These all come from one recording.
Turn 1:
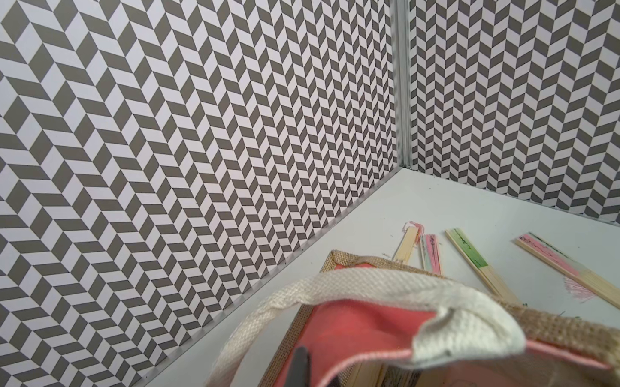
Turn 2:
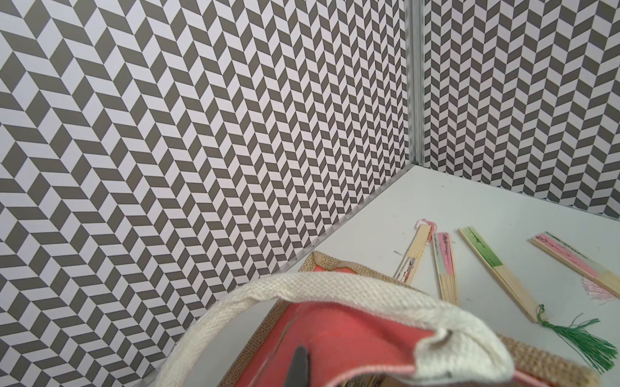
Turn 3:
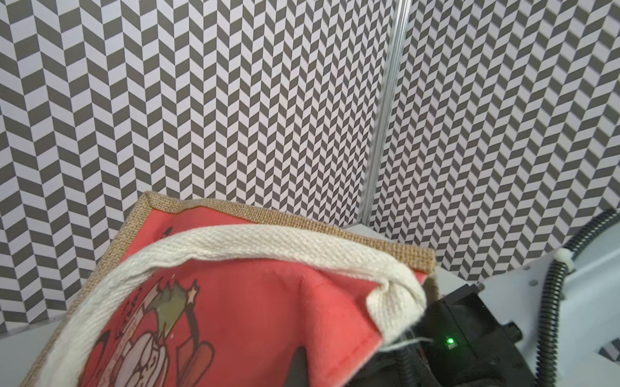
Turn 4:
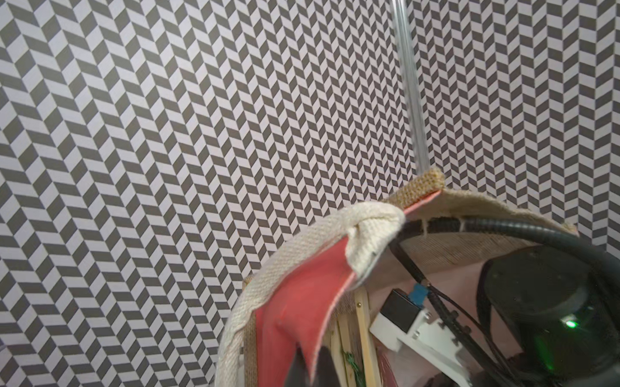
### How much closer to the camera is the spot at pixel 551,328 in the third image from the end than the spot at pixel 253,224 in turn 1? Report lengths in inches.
6

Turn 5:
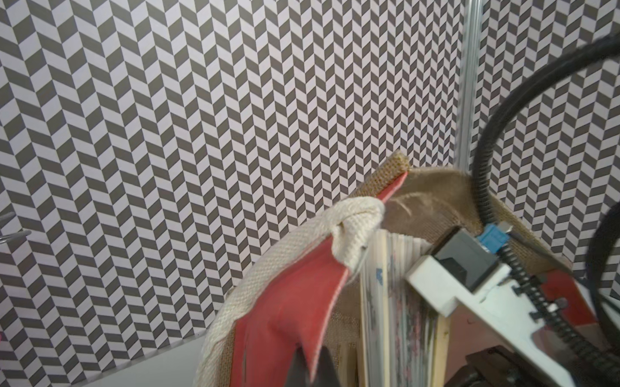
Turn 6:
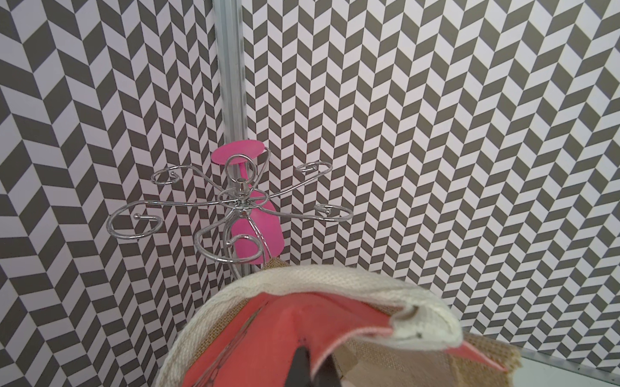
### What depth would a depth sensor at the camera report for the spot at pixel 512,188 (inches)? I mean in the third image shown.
27

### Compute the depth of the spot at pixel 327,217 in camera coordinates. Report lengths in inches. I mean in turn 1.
30

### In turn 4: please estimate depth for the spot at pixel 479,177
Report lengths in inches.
34

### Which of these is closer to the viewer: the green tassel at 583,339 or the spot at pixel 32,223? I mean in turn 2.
spot at pixel 32,223

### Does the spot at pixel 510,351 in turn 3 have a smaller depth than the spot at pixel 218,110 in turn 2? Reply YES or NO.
YES.

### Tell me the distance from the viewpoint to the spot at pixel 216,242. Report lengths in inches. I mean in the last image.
22

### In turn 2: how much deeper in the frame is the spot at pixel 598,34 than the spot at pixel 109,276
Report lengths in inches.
4

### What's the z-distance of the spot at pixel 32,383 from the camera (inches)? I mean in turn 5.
19

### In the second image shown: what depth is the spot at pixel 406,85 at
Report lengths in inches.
32

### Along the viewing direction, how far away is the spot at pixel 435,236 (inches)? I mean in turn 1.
25

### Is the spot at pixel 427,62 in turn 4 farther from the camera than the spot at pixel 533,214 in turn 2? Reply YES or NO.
YES.

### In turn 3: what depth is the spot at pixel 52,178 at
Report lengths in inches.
16

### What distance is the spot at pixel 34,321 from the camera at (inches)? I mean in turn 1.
15

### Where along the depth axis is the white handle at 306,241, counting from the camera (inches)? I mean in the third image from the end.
4

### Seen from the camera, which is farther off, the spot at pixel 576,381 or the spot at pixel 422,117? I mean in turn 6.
spot at pixel 576,381

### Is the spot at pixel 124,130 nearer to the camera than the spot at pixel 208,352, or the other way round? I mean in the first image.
spot at pixel 124,130

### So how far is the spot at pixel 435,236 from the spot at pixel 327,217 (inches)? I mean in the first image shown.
10

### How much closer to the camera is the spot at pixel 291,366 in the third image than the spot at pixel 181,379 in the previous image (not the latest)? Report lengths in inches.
17

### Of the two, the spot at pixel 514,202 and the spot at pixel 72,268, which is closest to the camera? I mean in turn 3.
spot at pixel 72,268

